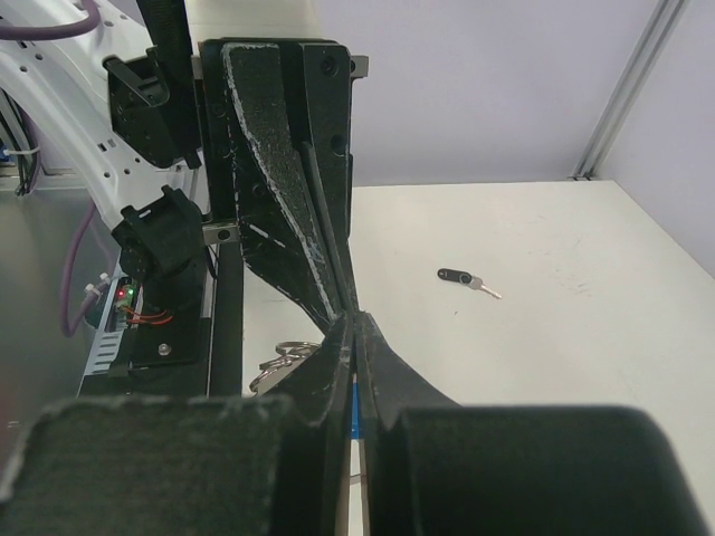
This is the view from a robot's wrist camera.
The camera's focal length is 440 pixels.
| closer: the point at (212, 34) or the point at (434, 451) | the point at (434, 451) |
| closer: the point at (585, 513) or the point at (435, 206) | the point at (585, 513) |
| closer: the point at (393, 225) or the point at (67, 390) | the point at (67, 390) |
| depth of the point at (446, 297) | 59cm |
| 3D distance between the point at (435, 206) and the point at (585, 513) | 73cm |
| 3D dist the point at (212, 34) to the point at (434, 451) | 20cm |
